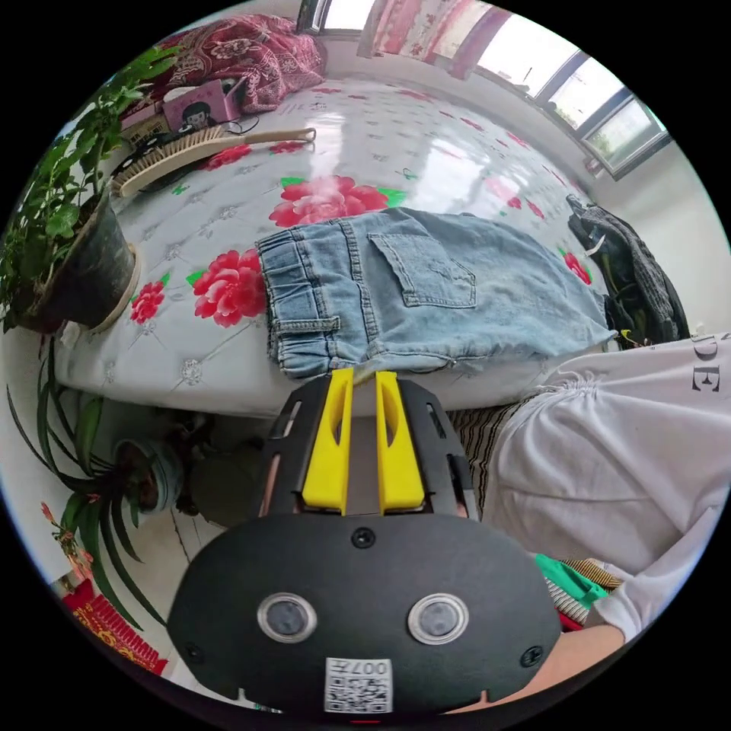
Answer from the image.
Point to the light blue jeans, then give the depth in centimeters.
[426, 297], 25.1 cm
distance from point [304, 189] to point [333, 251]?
about 19.6 cm
